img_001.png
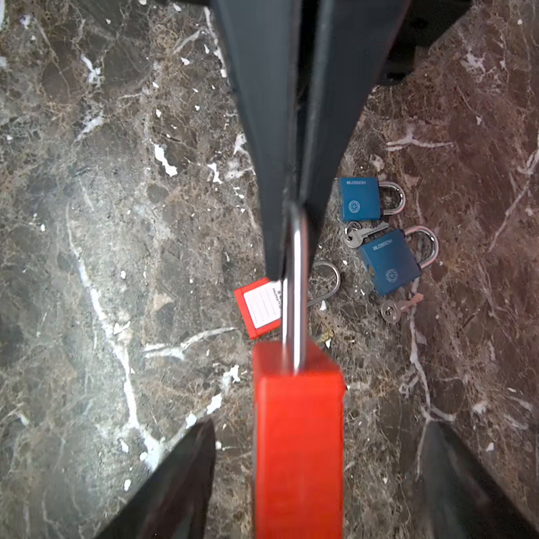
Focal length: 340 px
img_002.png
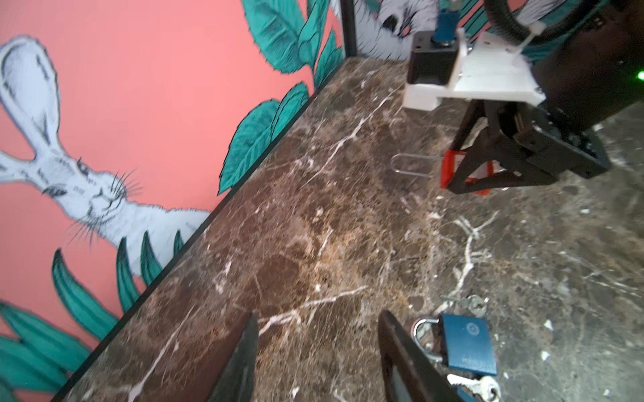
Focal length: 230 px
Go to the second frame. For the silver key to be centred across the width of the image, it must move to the left.
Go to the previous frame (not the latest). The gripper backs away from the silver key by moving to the left.
